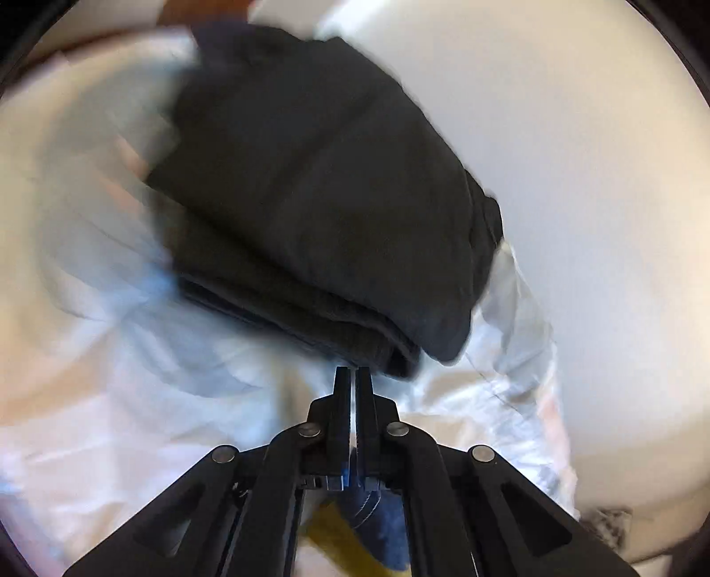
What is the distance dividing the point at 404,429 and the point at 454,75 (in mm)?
666

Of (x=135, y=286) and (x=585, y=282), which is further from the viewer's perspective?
(x=585, y=282)

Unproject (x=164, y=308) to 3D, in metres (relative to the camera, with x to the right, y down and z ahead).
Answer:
(-0.111, 0.005, 0.135)

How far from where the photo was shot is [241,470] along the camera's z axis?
0.185ft

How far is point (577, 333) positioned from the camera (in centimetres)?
57.3

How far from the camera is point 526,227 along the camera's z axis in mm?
532

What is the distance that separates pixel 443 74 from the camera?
42.6 centimetres

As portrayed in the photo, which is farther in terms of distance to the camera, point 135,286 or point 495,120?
point 495,120

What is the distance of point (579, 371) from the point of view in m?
0.613

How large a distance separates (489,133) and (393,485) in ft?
2.116

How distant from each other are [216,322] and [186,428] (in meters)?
0.068

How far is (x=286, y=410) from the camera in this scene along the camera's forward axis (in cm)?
16.5

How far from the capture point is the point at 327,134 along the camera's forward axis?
0.456 ft

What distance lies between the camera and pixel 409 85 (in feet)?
1.565

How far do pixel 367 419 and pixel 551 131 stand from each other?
0.647 meters

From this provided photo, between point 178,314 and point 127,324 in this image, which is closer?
point 127,324

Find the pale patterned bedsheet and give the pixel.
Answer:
[111,377]

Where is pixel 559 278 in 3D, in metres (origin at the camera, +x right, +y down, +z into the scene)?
(0.525, -0.053, 0.543)
